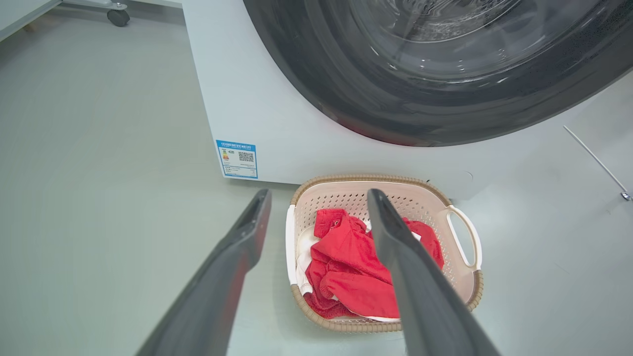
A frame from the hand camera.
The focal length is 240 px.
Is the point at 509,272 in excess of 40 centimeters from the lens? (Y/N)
Y.
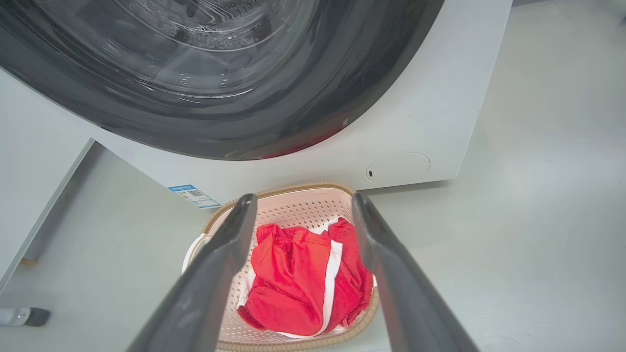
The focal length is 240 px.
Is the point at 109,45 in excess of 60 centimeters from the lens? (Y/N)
N.
